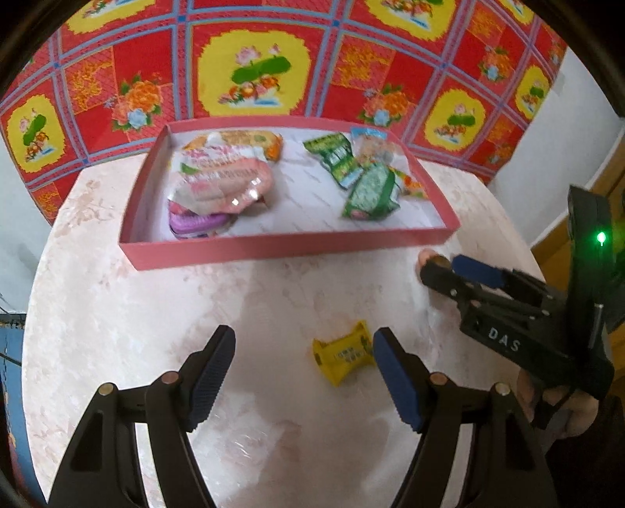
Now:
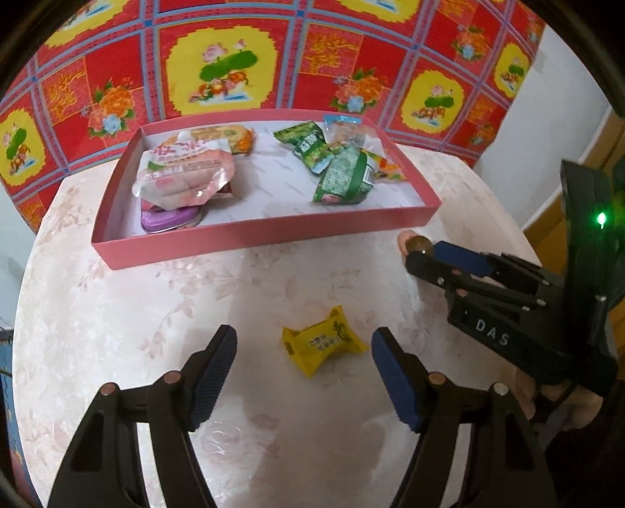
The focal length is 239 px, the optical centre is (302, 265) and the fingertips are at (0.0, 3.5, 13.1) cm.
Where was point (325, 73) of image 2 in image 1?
[355, 85]
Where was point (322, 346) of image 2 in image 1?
[350, 358]
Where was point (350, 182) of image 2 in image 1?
[379, 200]
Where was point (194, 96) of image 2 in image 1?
[224, 98]
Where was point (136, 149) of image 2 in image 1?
[162, 146]
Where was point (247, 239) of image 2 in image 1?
[278, 250]
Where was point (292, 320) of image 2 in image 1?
[319, 332]
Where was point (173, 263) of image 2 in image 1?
[201, 268]
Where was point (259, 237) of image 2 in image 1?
[290, 248]
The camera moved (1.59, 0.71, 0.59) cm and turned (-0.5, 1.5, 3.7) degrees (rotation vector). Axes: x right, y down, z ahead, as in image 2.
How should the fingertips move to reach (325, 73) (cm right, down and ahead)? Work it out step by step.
Match in image 1: (355, 85)
Lens distortion: too large to triangulate
Depth by eye ≈ 20.6 cm
Right of the camera ≈ 2.6 cm
Down from the camera ≈ -21.9 cm
From the fingertips = (right, down, depth) − fingertips = (2.6, -21.9, 20.6) − (0.0, 3.5, 13.1) = (2.6, -25.4, 7.5) cm
Between the fingers? no
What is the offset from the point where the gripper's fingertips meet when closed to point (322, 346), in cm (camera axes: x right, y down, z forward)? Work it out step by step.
Match in image 1: (350, 358)
Lens distortion: too large to triangulate
Depth by eye ≈ 12.0 cm
Right of the camera ≈ 1.1 cm
Down from the camera ≈ 4.2 cm
From the fingertips = (right, down, depth) − fingertips = (1.1, 4.2, 12.0) − (0.0, 3.5, 13.1) = (1.1, 0.7, -1.1) cm
Between the fingers? yes
